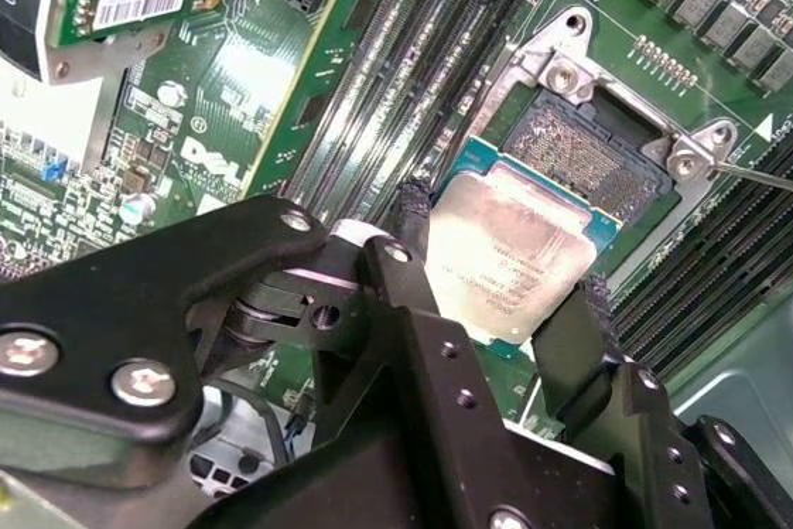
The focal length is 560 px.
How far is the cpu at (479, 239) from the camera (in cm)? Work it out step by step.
Actual size ~ 4.2 cm
Edge pixels: (429, 211), (567, 291)
Apparent size = sqrt((567 - 429)**2 + (291 - 211)**2) = 160 px
Depth = focal length * actual size / apparent size = 560 * 4.2 / 160 = 14.7 cm
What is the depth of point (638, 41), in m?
0.16
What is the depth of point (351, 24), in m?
0.14
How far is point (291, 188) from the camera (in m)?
0.18
